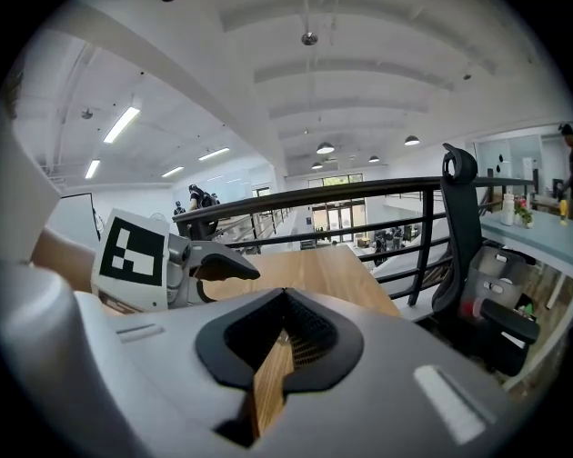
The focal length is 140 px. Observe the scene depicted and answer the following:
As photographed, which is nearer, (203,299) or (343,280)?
(203,299)

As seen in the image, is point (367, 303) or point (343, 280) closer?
point (367, 303)

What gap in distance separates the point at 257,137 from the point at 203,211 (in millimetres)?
2675

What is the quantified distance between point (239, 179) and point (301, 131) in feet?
10.662

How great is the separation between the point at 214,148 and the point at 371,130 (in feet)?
22.781

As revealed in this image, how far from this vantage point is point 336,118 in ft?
13.134

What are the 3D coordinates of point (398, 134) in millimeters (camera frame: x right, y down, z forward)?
(5253, -4383, 4516)

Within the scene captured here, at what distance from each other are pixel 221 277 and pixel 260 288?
0.669 feet

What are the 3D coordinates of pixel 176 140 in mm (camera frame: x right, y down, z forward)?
(-3910, -3130, 3563)

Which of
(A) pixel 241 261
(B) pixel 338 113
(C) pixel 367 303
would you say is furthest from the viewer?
(B) pixel 338 113

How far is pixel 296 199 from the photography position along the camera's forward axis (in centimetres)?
65.6

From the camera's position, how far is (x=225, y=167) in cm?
536.3

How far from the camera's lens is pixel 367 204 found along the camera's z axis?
26.096ft

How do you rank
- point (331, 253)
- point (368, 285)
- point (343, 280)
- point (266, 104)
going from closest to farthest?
point (368, 285) → point (343, 280) → point (331, 253) → point (266, 104)

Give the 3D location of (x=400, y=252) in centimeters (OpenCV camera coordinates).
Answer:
(69.2, 14.6, 69.2)

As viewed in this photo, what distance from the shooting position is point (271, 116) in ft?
12.056

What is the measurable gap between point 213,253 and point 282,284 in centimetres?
26.8

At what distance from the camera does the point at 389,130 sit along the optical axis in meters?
4.433

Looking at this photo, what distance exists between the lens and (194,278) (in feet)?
0.473

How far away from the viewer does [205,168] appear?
5355mm

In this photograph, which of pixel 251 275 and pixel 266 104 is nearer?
pixel 251 275

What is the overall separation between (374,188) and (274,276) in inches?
24.25

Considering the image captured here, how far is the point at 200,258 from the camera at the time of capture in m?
0.163
